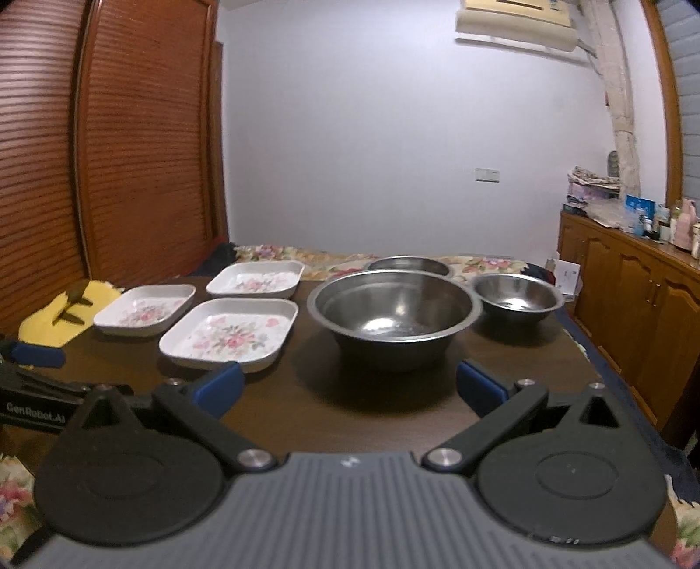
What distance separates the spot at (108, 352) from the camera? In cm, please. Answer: ~31.1cm.
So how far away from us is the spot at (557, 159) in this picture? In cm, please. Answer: ~177.8cm.
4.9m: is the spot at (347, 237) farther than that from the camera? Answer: No.
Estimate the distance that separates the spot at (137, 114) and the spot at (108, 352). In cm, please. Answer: ~96.0cm.
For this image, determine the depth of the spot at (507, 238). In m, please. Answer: ~2.048m.
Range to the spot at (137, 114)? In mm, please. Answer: ~818mm.
